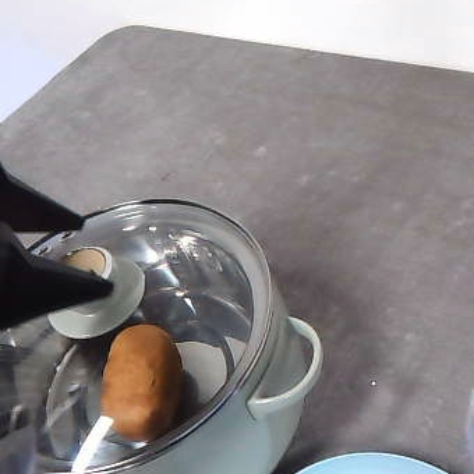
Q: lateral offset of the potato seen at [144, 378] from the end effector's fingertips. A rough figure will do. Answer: Left 8 cm.
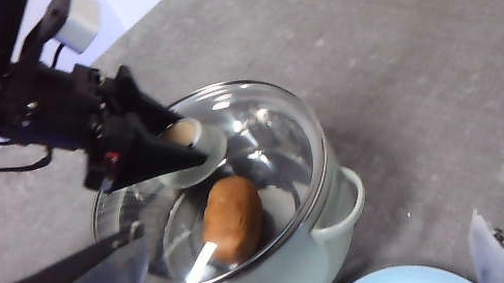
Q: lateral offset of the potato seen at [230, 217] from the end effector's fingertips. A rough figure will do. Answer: Left 8 cm.
